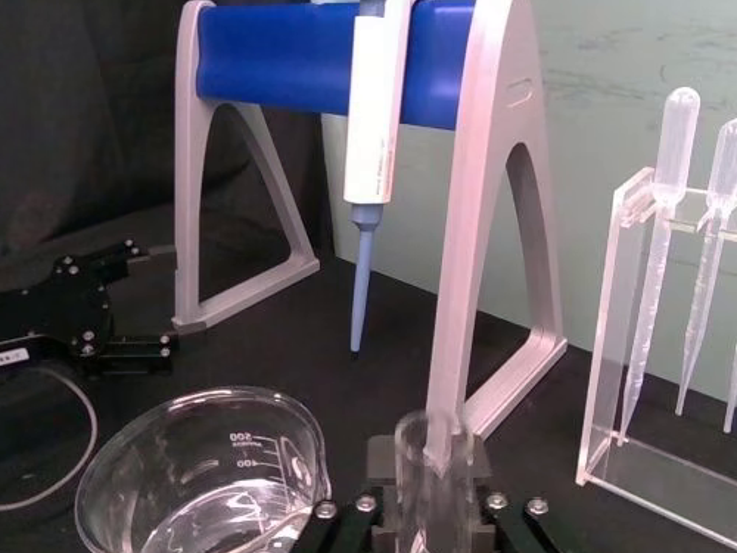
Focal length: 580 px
The point at (x=49, y=30) and the point at (x=631, y=502): which is further from the camera?
The point at (x=49, y=30)
Estimate depth: the point at (x=658, y=474). Measure in cm.
34.5 centimeters
What's the distance from my viewpoint to the point at (x=74, y=407) in cm?
46.2 centimeters
